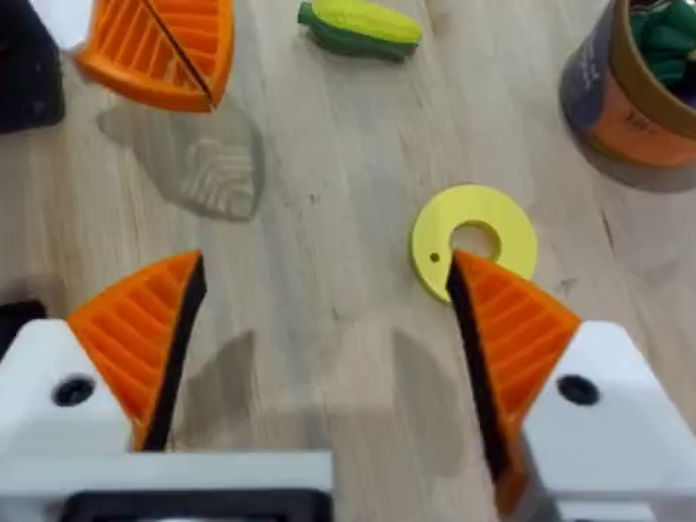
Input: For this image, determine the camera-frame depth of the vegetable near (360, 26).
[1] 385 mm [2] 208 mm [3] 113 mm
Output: [1]
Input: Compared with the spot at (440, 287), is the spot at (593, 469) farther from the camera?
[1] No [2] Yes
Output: [1]
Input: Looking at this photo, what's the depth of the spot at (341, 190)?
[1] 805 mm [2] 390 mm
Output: [2]
